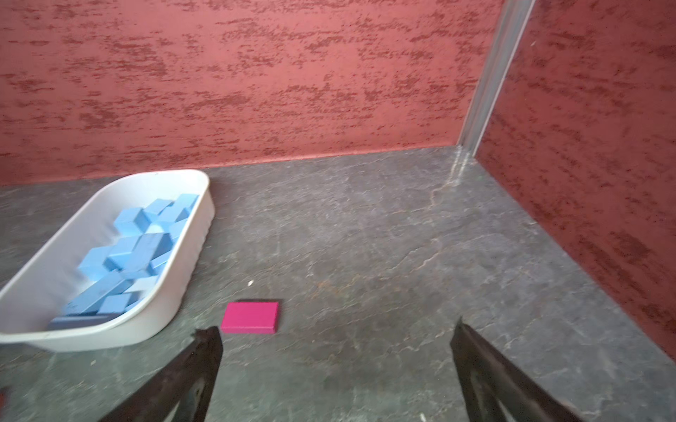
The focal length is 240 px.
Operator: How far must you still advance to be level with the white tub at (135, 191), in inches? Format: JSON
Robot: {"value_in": 11.5}
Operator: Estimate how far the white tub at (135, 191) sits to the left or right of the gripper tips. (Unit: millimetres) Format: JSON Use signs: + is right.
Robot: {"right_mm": -329}
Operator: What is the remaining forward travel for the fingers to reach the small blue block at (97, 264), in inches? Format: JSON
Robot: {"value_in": 7.0}
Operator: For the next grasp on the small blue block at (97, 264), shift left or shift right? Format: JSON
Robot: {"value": "left"}
